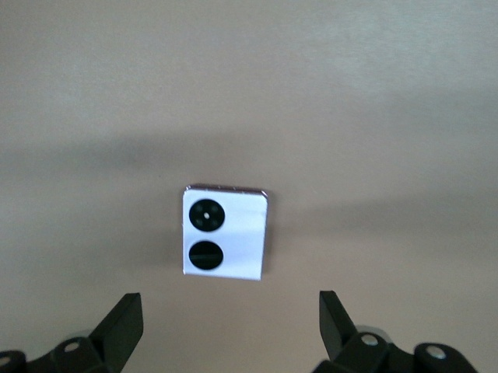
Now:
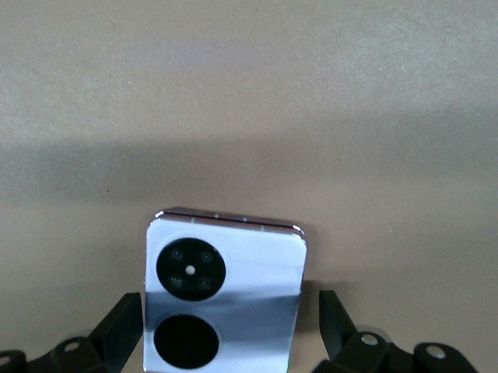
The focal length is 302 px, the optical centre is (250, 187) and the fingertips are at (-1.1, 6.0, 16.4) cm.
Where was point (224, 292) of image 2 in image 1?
[224, 226]
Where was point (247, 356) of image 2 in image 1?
[238, 264]
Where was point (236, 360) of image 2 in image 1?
[233, 266]
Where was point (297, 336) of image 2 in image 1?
[267, 254]
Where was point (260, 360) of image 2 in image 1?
[245, 266]
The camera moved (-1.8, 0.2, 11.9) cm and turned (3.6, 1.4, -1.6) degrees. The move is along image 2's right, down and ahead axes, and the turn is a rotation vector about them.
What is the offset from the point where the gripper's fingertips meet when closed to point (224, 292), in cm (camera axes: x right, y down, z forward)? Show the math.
Same point in image 1: (224, 226)
Lens distortion: small
Without the rotation = (224, 226) rotated by (-3.6, -1.4, 1.6) degrees = (215, 245)
Parallax in y = 245 - 292 = -47 px
Pixels from centre = 245 - 187 = 58 px
Depth = (focal length × move down - pixels from centre × move ahead) / parallax = (302 × 0.2 - 58 × 11.9) / (-47) = (60.4 - 690.2) / (-47) = -629.8 / (-47) = 13.4 cm
Right of the camera = (x - centre x) × depth / focal length = (224 - 250) × 13.4 / 302 = -1.2 cm
Down from the camera = (y - centre y) × depth / focal length = (292 - 187) × 13.4 / 302 = 4.7 cm
Offset = (right, down, depth) - fingertips = (-1.2, 4.7, 13.4) - (-1.1, 6.0, 16.4) = (-0.1, -1.3, -3.0) cm
Between the fingers? maybe
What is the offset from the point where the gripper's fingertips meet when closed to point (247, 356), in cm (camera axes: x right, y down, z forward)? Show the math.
Same point in image 1: (238, 264)
Lens distortion: small
Without the rotation = (238, 264) rotated by (-3.6, -1.4, 1.6) degrees = (228, 284)
Parallax in y = 284 - 356 = -72 px
Pixels from centre = 284 - 187 = 97 px
Depth = (focal length × move down - pixels from centre × move ahead) / parallax = (302 × 0.2 - 97 × 11.9) / (-72) = (60.4 - 1154.3) / (-72) = -1093.9 / (-72) = 15.2 cm
Right of the camera = (x - centre x) × depth / focal length = (247 - 250) × 15.2 / 302 = -0.2 cm
Down from the camera = (y - centre y) × depth / focal length = (356 - 187) × 15.2 / 302 = 8.5 cm
Offset = (right, down, depth) - fingertips = (-0.2, 8.5, 15.2) - (-1.1, 6.0, 16.4) = (0.9, 2.5, -1.2) cm
Between the fingers? no
